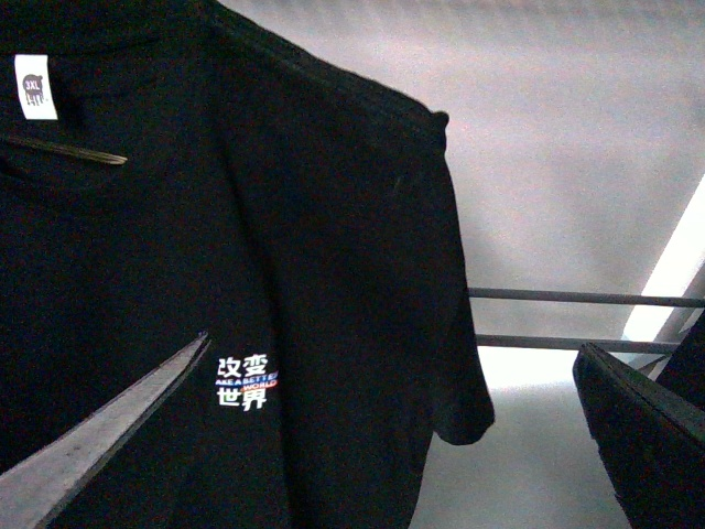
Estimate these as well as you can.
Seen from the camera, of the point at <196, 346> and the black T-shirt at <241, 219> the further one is the black T-shirt at <241, 219>.
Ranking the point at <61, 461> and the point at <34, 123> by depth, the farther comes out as the point at <34, 123>.
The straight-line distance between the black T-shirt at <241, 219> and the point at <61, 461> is 178 millimetres.
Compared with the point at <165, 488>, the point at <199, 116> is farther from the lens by 124 millimetres.
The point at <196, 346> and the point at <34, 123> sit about 195 millimetres from each other.
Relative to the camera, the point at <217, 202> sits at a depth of 224 millimetres.
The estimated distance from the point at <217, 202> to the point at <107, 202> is 56 millimetres.
